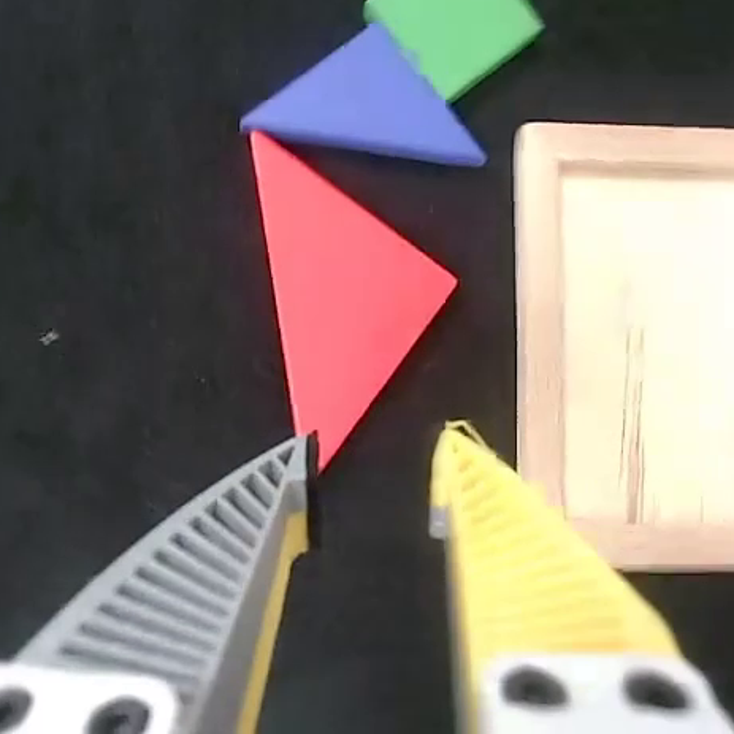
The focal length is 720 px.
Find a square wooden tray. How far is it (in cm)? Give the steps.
Pixel: (698, 262)
Edges: (695, 129), (695, 568)
Apparent span = 568 − 129 = 439 px
True span ≈ 12.1 cm
Distance from the camera = focal length × true span ÷ apparent span = 720 × 12.1 ÷ 439 = 19.8 cm
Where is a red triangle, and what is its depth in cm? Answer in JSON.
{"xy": [357, 290], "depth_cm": 19.3}
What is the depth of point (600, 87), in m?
0.204
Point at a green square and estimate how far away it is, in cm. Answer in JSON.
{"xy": [462, 24], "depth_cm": 19.3}
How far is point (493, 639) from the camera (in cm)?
8.3
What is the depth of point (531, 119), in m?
0.202
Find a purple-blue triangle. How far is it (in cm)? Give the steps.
Pixel: (363, 99)
Edges: (362, 150), (381, 26)
Apparent span = √((381 − 362)² + (150 − 26)²) = 125 px
True span ≈ 3.4 cm
Distance from the camera = focal length × true span ÷ apparent span = 720 × 3.4 ÷ 125 = 19.6 cm
